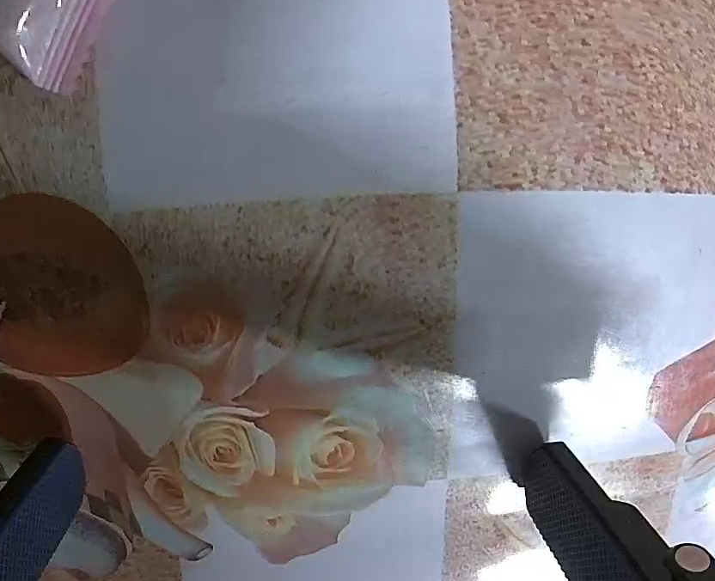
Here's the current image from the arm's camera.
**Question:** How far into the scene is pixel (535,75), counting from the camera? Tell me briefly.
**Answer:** Along the camera's viewing axis, pixel (535,75) is 395mm out.

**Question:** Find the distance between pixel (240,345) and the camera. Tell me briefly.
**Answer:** The z-distance from the camera to pixel (240,345) is 448mm.

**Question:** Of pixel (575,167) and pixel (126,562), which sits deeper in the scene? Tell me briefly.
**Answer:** For pixel (575,167) versus pixel (126,562), the deeper object is pixel (126,562).

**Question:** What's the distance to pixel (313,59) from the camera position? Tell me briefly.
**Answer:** The range from the camera to pixel (313,59) is 385mm.

